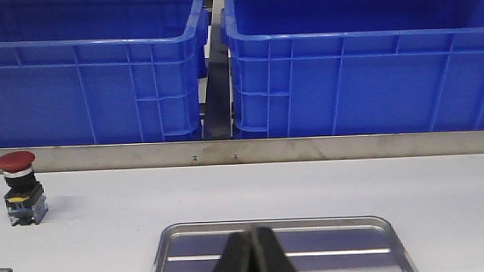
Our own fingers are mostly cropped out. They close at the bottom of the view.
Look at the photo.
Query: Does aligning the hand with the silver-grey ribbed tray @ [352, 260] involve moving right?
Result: yes
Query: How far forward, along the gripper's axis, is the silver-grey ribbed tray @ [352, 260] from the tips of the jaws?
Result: 9.9 inches
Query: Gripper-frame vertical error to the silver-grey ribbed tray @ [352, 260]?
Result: down: 7.0 inches
